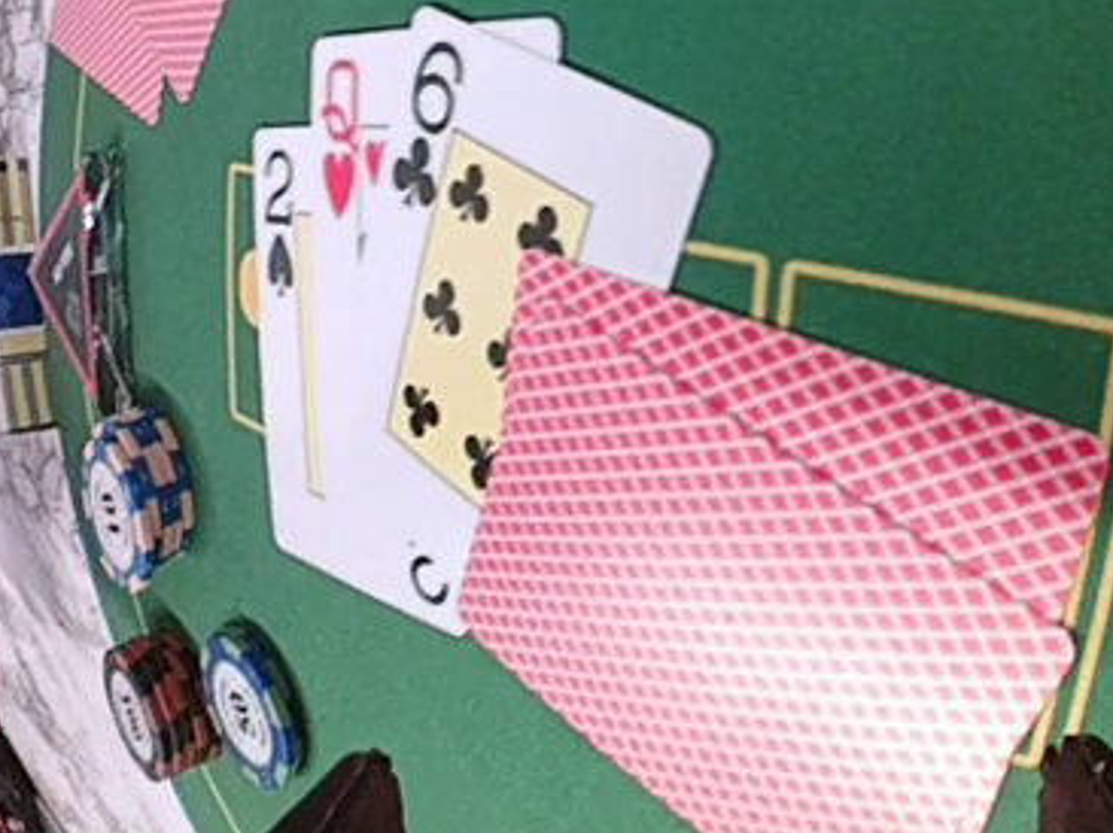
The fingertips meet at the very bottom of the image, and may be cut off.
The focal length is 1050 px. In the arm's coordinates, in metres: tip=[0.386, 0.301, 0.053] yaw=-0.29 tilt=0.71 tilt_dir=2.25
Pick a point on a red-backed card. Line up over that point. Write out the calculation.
Red-backed card: pixel (822, 694)
Going straight down, the gripper lands at: (894, 673)
Gap right in the picture: about -0.011 m
Gap up in the picture: about -0.005 m
Picture right, in the arm's axes = (cos(yaw), sin(yaw)) = (cos(-0.29), sin(-0.29)) = (0.958, -0.286)
Picture up, in the arm's axes = (-sin(yaw), cos(yaw)) = (0.286, 0.958)
Move = gap right * picture right + gap up * picture up = -0.011 * (0.958, -0.286) + (-0.005) * (0.286, 0.958) = (-0.012, -0.002) m
Target = tip + move = (0.386, 0.301) + (-0.012, -0.002) = (0.374, 0.299) m
Length of the move = sqrt((-0.012)^2 + (-0.002)^2) = 0.012 m
Lined up before moving (within 0.02 m)? 0.012 < 0.02, so yes
